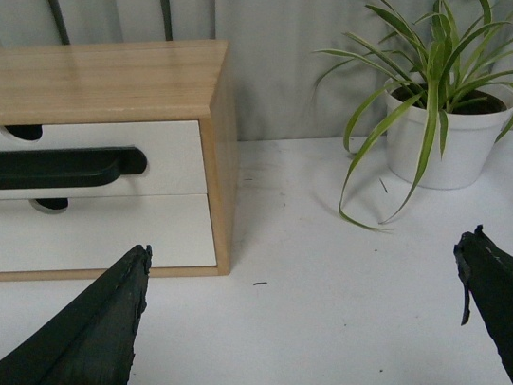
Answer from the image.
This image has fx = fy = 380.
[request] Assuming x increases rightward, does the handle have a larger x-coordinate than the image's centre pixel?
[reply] No.
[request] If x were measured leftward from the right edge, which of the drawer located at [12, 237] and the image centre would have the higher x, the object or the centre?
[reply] The object.
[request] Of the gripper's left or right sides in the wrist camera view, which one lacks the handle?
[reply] Right.
